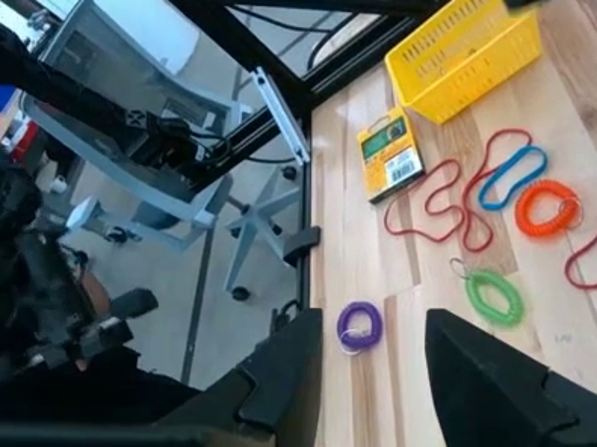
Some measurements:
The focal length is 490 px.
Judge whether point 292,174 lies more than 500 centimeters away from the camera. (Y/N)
N

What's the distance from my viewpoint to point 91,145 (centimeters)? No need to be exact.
147 centimeters

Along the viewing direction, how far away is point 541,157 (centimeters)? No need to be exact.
43 centimeters

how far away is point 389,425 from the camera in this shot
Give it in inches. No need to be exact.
16 inches

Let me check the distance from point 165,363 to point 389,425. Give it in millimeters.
2094 millimeters

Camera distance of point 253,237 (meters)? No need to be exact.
2.11 meters

